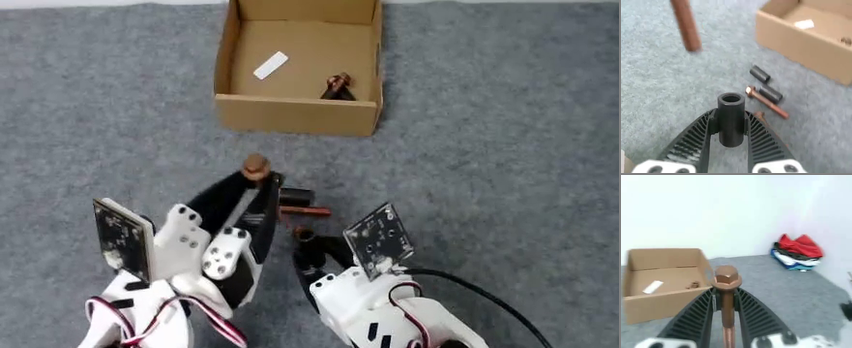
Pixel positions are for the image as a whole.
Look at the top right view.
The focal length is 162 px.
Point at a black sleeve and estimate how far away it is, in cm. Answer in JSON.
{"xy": [731, 119], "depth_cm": 11.2}
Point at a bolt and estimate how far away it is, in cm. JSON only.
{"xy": [766, 102], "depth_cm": 25.2}
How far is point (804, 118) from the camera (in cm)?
24.3
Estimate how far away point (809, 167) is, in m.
0.207
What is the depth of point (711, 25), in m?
0.385
